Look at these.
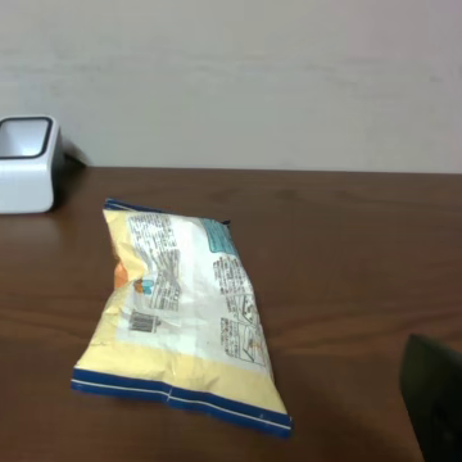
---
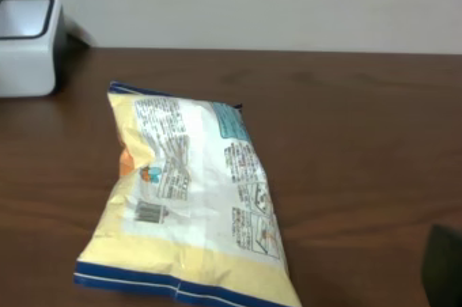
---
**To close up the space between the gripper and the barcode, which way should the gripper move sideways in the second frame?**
left

